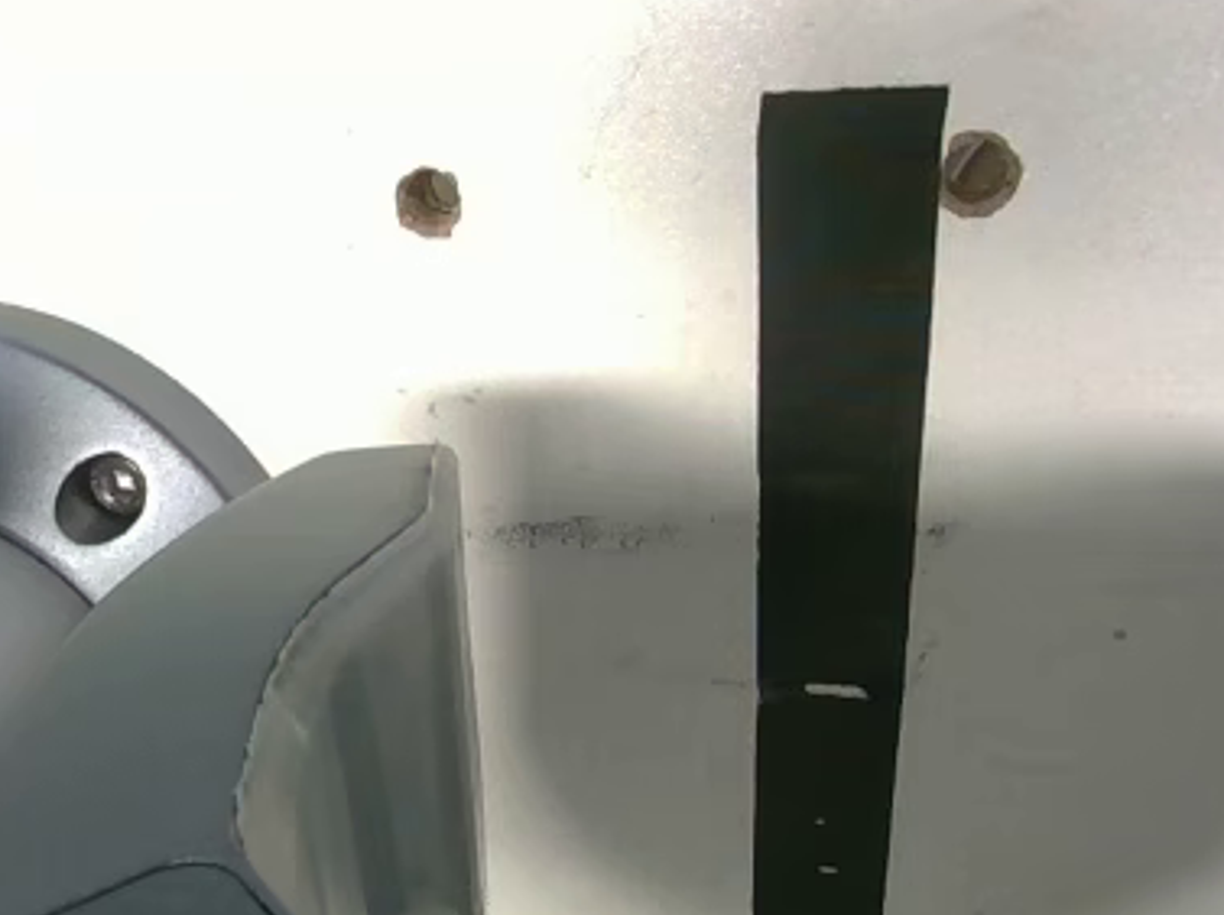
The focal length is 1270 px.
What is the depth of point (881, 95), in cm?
13.9
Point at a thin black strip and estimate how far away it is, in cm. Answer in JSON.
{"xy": [845, 160], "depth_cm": 14.3}
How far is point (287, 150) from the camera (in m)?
0.160
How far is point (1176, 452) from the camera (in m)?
0.150
